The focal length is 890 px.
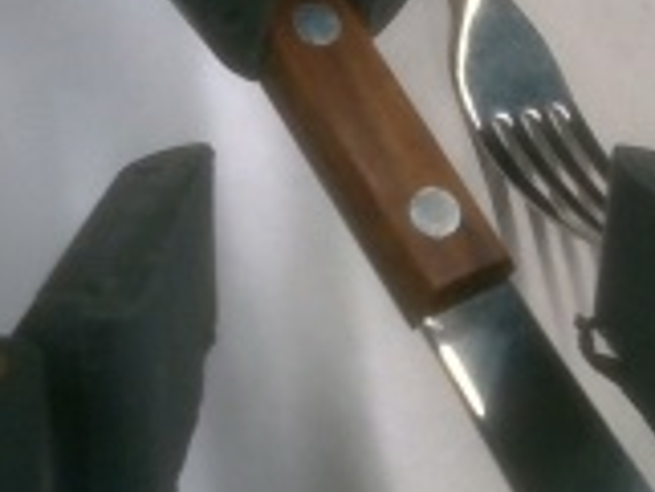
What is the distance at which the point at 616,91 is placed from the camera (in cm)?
18.4

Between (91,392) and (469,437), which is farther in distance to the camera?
(469,437)

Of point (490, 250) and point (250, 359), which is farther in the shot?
point (250, 359)

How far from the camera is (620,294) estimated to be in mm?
92

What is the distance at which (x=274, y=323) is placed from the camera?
0.153 metres

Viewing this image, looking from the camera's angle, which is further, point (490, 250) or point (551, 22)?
point (551, 22)

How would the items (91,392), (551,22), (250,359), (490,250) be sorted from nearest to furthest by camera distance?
(91,392) < (490,250) < (250,359) < (551,22)

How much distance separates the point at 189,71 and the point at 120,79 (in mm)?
13

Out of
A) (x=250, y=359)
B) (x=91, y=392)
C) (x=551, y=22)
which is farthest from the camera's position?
(x=551, y=22)

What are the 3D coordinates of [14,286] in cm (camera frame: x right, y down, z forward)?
(-5.1, 0.6, 14.5)

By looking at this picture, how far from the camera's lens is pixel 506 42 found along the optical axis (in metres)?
0.178

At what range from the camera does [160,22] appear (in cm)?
16.5

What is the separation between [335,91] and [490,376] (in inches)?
1.42

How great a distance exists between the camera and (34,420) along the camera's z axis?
6.3cm

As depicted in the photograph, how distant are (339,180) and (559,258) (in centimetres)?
8.1

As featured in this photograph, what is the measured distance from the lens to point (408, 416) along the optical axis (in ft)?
0.502

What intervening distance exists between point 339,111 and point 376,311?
6.3cm

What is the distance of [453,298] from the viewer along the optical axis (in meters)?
0.097

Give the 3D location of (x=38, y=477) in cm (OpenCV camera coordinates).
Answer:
(-1.9, 1.5, 5.9)

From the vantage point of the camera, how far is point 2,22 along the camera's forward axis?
0.158 m

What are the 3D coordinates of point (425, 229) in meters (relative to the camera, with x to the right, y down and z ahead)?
(0.011, -0.002, 0.097)

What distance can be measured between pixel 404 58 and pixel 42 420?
0.127 metres
